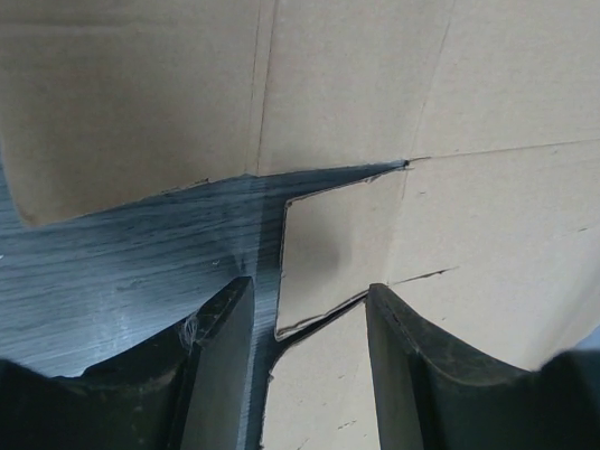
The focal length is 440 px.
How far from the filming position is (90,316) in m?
0.130

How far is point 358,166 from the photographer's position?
5.86 inches

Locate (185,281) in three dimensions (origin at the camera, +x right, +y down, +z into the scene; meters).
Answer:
(-0.036, 0.018, 0.140)

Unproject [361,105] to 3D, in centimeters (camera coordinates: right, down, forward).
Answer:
(1.9, -3.7, 13.5)

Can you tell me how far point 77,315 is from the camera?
12.8cm

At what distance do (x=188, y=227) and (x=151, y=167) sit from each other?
23mm

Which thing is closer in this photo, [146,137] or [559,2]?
[146,137]

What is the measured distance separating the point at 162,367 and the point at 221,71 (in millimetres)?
71

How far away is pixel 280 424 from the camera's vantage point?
217 mm

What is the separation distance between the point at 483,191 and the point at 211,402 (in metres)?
0.152

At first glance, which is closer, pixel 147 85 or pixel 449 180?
pixel 147 85

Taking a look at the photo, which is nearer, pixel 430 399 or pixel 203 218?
pixel 430 399

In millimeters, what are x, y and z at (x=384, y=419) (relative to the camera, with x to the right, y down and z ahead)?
(21, 49, 109)

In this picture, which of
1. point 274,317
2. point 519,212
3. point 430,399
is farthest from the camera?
point 519,212

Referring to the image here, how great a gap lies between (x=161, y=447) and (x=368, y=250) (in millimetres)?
125

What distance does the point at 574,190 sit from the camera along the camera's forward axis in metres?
0.231

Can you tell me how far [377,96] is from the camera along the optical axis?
0.137m

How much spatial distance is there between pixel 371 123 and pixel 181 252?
72 mm

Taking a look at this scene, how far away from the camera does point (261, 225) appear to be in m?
0.143

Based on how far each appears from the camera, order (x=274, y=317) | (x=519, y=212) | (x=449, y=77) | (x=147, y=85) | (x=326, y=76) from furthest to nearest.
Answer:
(x=519, y=212)
(x=274, y=317)
(x=449, y=77)
(x=326, y=76)
(x=147, y=85)

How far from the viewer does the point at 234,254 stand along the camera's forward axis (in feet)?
0.474

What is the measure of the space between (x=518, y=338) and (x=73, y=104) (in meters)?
0.332

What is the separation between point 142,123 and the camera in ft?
0.352
